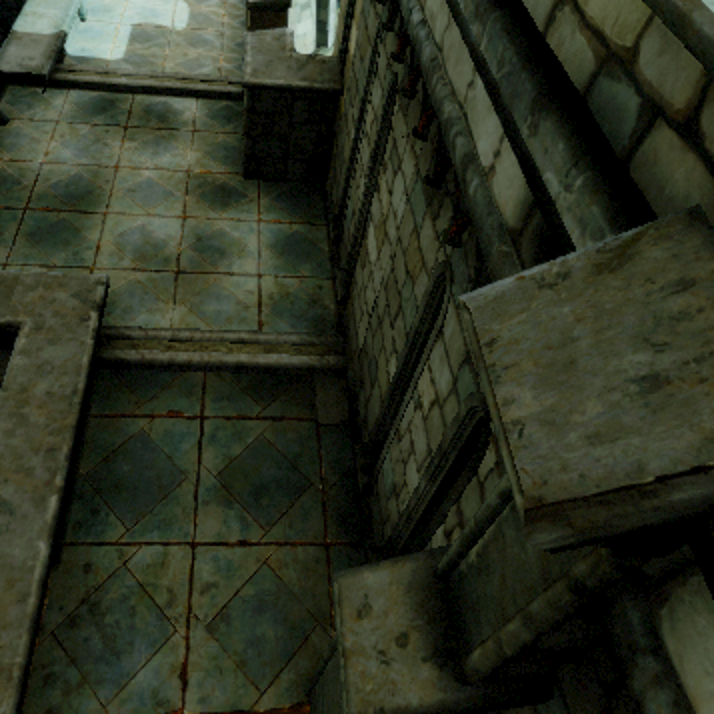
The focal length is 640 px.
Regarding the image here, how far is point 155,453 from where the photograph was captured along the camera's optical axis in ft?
20.3

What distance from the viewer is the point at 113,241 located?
7.64m

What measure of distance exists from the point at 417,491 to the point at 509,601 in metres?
2.04

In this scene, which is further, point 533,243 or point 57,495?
point 57,495

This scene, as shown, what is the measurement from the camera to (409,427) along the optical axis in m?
4.71

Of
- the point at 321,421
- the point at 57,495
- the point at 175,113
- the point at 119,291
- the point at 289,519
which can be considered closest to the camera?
the point at 57,495

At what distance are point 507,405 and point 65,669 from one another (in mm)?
4927

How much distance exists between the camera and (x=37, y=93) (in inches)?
363

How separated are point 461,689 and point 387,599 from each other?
0.49m

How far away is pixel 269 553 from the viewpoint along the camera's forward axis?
229 inches

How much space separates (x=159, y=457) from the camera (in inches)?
242

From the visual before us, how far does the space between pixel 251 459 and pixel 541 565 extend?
447cm

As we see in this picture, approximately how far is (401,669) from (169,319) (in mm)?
5063

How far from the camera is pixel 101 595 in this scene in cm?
533

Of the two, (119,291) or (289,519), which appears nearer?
(289,519)

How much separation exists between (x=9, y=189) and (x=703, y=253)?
28.1ft

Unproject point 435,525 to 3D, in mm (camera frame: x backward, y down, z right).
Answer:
(-4080, 1010, 455)

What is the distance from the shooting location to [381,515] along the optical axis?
5.51 m

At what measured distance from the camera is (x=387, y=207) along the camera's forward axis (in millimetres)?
5438

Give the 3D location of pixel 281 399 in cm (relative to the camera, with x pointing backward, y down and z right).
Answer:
(-681, 43, -83)

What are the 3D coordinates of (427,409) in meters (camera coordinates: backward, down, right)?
(-4.30, 0.32, 0.44)

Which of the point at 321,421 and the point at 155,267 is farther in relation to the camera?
the point at 155,267

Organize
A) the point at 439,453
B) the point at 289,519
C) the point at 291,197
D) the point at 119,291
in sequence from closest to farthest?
the point at 439,453, the point at 289,519, the point at 119,291, the point at 291,197
